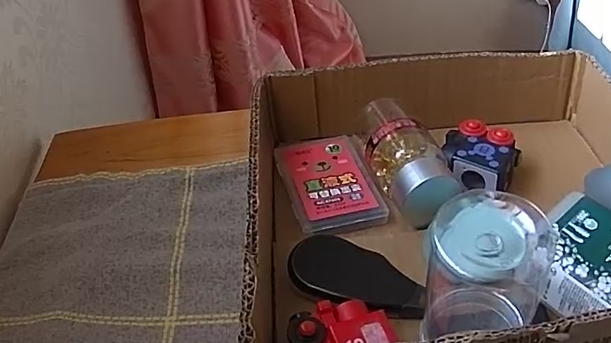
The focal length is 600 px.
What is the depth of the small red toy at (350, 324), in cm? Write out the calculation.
Real size ≈ 5.0 cm
Opposite edges: (287, 326), (389, 323)
Apparent size = √((389 − 287)² + (326 − 323)²) = 102 px
Depth = focal length × real size ÷ apparent size = 600 × 5.0 ÷ 102 = 29.4 cm
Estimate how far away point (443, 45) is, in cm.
153.0
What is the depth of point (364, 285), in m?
0.327
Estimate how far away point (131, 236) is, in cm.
41.0
